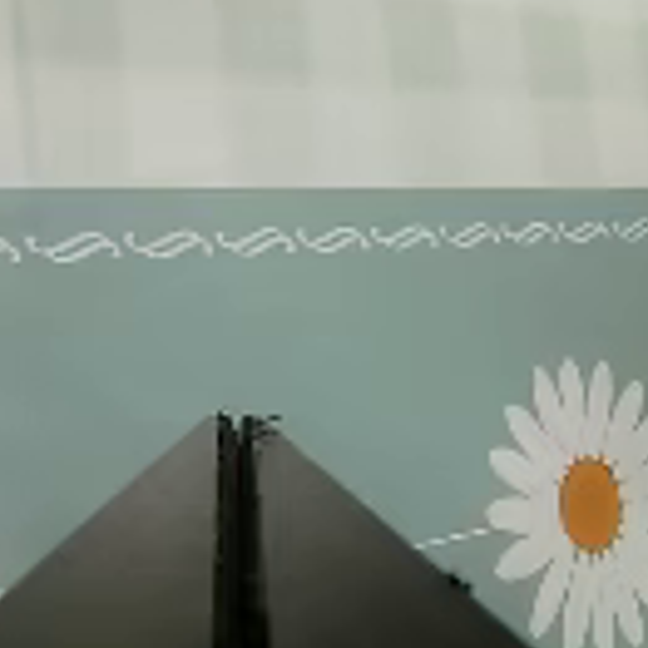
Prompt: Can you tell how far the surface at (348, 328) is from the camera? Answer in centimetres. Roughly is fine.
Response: 43 centimetres.

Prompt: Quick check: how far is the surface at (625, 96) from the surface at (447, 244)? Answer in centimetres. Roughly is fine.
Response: 13 centimetres.

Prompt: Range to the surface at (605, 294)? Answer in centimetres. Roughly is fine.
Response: 51 centimetres.

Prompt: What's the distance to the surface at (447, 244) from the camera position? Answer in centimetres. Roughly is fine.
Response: 46 centimetres.

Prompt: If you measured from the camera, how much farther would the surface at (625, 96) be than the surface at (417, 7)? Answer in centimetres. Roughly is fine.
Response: 7 centimetres.

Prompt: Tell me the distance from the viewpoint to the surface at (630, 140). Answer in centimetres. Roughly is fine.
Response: 53 centimetres.

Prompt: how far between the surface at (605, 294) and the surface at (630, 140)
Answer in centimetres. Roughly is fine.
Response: 7 centimetres.

